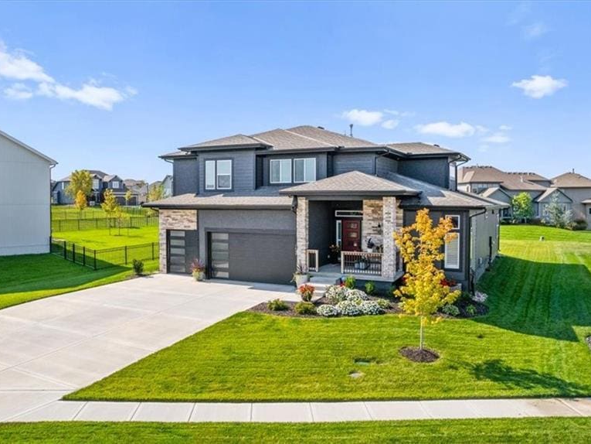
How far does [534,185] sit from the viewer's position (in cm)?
5892

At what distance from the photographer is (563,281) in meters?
20.7

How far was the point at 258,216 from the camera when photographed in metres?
18.7

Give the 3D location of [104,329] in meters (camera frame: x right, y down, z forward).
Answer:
(-5.49, 3.09, 12.40)

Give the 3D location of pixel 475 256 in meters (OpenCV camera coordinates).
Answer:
(7.92, 1.51, 19.20)

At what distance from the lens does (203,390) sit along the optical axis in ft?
28.1

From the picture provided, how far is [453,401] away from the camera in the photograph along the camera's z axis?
8316 mm

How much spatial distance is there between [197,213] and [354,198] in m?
7.73

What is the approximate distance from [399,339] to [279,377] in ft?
12.4

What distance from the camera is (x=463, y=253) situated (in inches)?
630

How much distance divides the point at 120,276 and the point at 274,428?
15781 mm

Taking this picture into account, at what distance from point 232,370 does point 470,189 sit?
180 feet

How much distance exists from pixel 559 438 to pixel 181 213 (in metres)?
17.1

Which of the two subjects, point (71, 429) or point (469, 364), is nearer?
point (71, 429)

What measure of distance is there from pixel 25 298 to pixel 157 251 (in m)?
12.3

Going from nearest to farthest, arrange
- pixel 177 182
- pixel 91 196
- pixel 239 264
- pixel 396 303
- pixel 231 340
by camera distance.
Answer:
1. pixel 231 340
2. pixel 396 303
3. pixel 239 264
4. pixel 177 182
5. pixel 91 196

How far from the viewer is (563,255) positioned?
96.8 ft

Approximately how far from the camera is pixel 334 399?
27.3ft

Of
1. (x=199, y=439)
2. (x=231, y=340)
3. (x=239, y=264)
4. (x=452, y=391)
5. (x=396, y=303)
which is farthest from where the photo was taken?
(x=239, y=264)

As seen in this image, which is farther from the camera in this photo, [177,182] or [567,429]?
[177,182]

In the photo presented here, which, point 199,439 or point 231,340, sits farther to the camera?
point 231,340

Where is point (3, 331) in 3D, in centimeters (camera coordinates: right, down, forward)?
(-841, 314, 1238)

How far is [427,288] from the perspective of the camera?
33.2 feet
